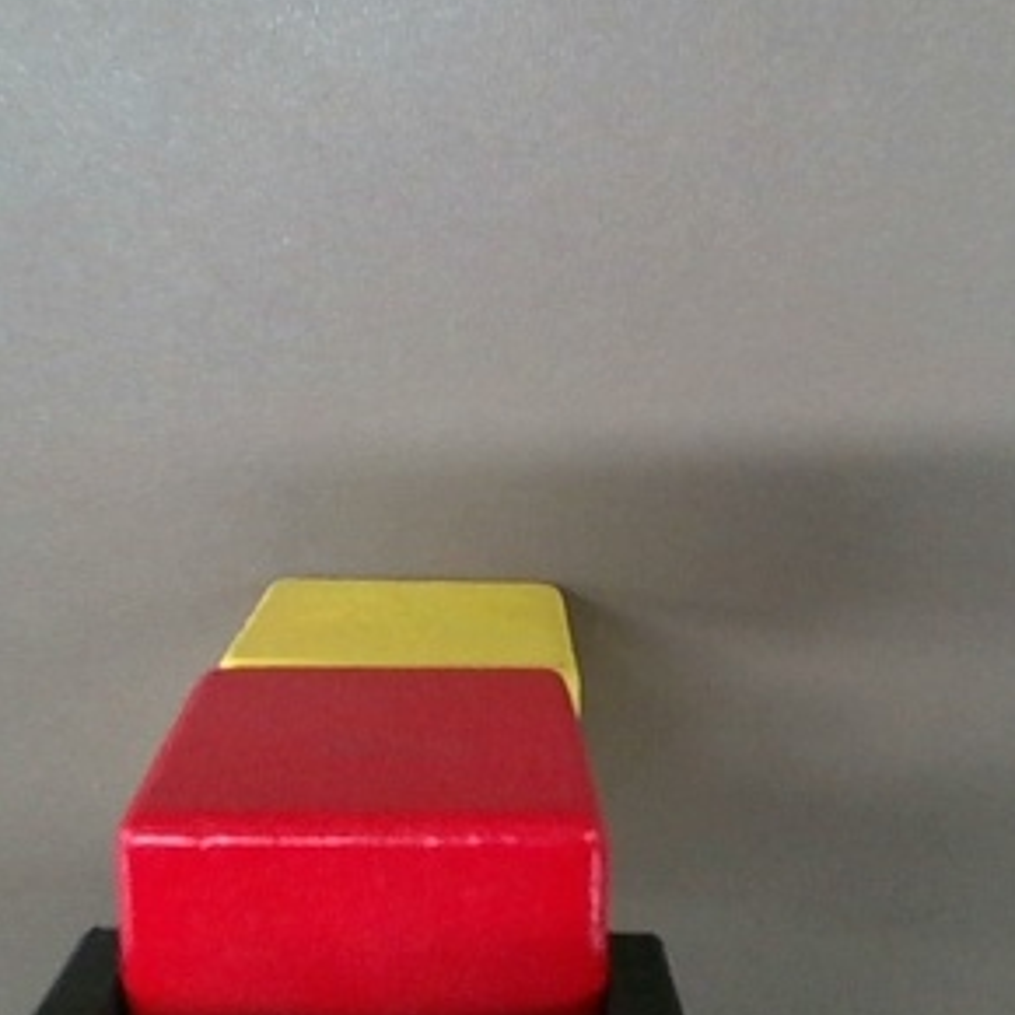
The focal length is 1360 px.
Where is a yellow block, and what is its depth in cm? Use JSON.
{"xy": [393, 624], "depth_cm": 20.5}
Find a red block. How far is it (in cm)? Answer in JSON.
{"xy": [365, 841], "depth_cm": 13.7}
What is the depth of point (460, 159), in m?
0.219
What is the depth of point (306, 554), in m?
0.233
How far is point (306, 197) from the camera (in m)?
0.221
